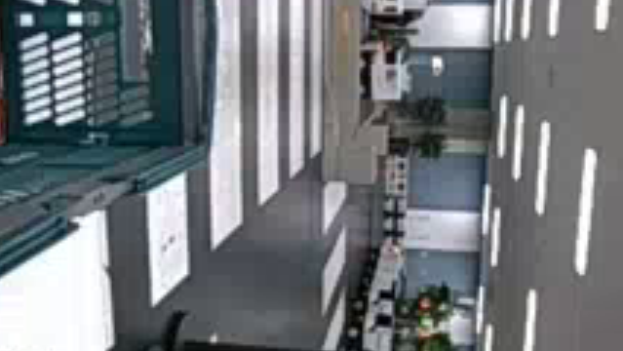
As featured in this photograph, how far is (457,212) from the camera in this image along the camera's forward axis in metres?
13.909

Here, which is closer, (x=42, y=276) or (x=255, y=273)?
(x=42, y=276)

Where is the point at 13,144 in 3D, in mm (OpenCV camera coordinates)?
(-219, -23, 465)

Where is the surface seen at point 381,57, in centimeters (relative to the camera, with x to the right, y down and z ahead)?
(97.7, -166.2, 886.3)

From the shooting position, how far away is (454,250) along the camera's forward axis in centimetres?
1389.6

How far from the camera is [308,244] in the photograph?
598.8 cm

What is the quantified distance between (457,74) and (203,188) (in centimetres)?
1116.4

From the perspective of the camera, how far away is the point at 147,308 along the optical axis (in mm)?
2530

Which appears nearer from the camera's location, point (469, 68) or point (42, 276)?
point (42, 276)

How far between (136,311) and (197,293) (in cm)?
69.1

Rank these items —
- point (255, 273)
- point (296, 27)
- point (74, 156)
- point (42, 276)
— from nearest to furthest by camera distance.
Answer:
point (74, 156) → point (42, 276) → point (255, 273) → point (296, 27)

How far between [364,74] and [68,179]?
29.302ft

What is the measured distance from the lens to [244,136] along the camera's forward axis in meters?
3.762

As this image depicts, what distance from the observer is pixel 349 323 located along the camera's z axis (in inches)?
370.82

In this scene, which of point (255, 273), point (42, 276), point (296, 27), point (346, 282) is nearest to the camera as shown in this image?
point (42, 276)

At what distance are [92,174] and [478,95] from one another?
13.658 m

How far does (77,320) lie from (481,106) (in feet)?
44.299

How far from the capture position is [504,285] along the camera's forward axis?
35.637 ft

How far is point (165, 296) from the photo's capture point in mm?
2705

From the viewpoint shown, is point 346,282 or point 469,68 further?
point 469,68

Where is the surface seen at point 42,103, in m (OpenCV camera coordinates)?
(-0.198, -0.053, 0.465)

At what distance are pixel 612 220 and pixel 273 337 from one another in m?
3.033

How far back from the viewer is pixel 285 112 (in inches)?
187.63
